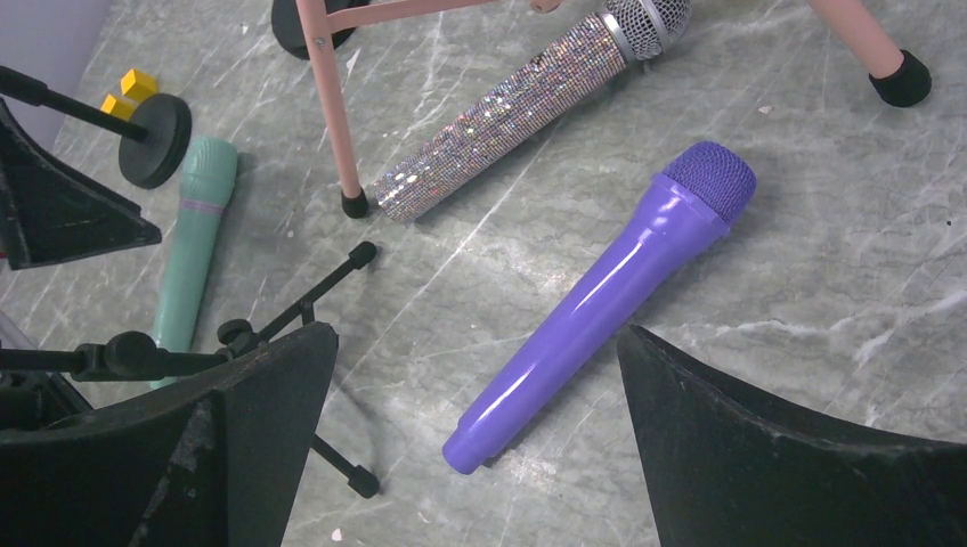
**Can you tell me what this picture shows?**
Several colourful microphones lie on a grey marbled surface among pink and black stand legs, with dark gripper fingers reaching in from the bottom edge.

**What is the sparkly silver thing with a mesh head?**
A microphone

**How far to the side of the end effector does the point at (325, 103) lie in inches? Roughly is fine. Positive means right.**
-4

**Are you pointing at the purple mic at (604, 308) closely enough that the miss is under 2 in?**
No

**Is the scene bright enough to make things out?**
Yes, it's evenly lit

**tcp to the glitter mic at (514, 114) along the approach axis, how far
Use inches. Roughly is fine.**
8

